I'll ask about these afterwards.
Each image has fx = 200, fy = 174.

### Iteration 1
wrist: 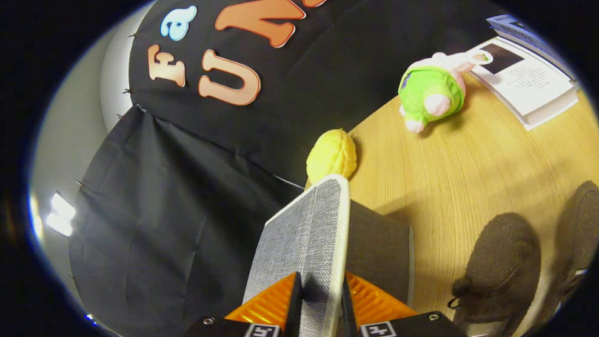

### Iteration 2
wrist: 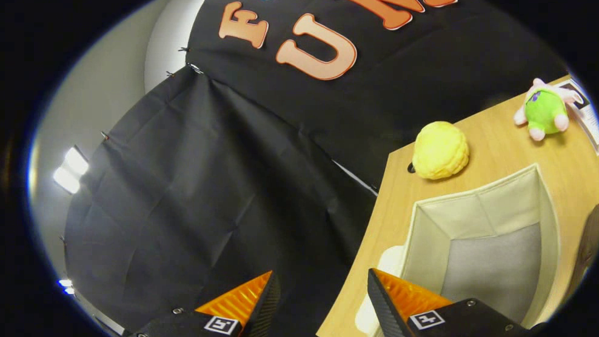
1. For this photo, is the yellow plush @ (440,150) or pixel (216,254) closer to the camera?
The yellow plush @ (440,150)
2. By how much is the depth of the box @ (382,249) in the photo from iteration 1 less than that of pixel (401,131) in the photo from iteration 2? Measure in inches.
20.9 inches
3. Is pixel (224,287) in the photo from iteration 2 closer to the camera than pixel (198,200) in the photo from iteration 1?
Yes
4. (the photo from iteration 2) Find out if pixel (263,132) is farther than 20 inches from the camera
Yes
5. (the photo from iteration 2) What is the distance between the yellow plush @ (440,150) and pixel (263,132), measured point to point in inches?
Around 30.3 inches
